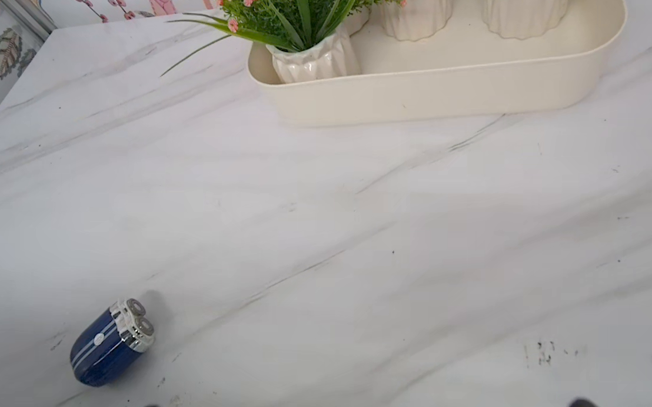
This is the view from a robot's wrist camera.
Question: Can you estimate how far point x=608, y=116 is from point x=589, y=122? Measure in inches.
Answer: 0.7 in

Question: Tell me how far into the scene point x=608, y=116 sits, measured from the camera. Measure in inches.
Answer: 14.1 in

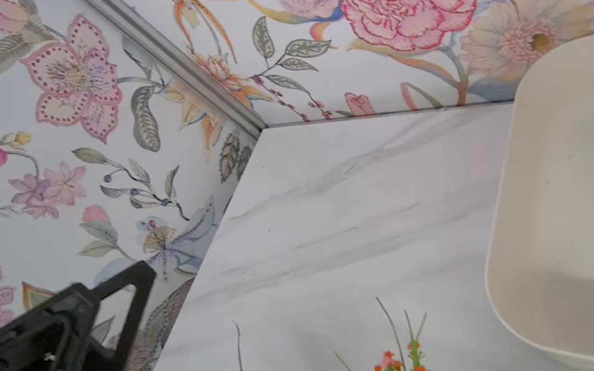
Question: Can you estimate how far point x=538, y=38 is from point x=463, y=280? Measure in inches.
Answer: 9.2 in

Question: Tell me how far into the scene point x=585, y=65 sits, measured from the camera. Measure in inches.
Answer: 14.3 in

